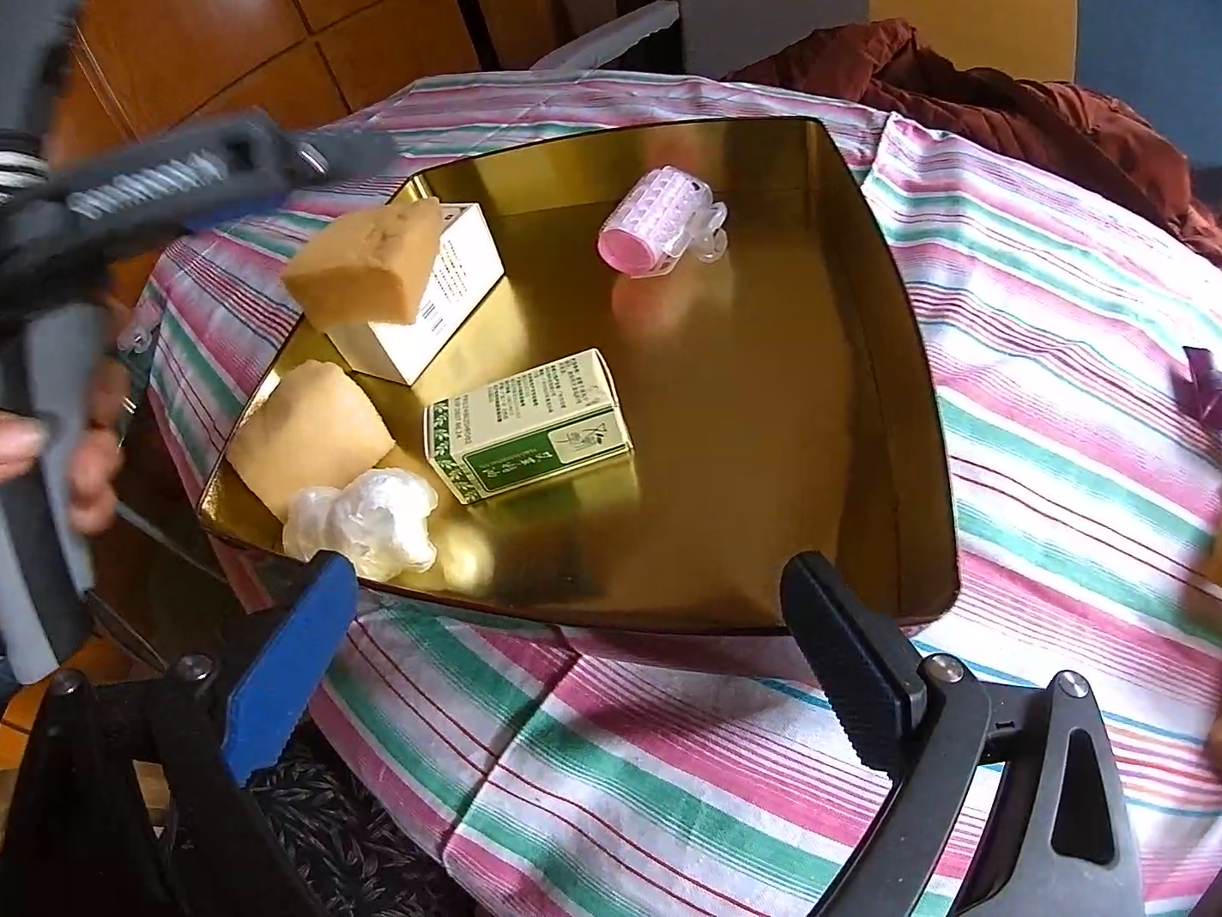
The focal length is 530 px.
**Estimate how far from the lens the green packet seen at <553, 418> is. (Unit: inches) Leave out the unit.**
7.3

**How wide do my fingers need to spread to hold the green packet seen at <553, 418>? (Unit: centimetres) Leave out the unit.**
4.1

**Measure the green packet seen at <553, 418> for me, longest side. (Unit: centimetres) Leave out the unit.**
7.2

